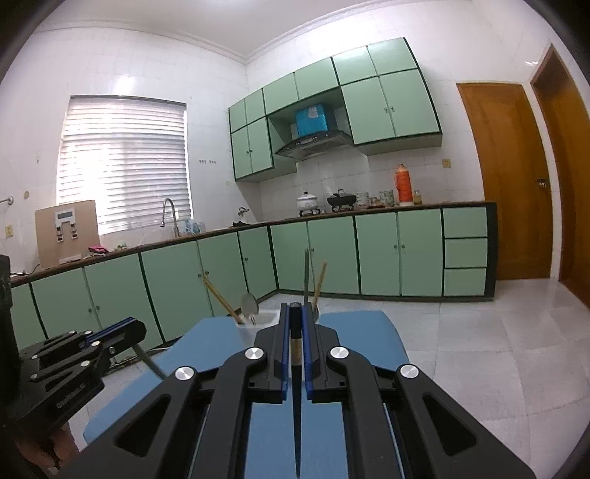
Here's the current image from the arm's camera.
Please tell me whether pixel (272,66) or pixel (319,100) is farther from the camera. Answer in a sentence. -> I'd go with pixel (272,66).
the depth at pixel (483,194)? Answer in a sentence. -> That's 155 cm.
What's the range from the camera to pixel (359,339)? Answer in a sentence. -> Pixel (359,339) sits about 49 cm away.
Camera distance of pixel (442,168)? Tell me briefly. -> About 175 cm.
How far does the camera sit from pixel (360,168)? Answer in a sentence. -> Pixel (360,168) sits about 224 cm away.
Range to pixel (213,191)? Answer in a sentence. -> That's 243 cm.
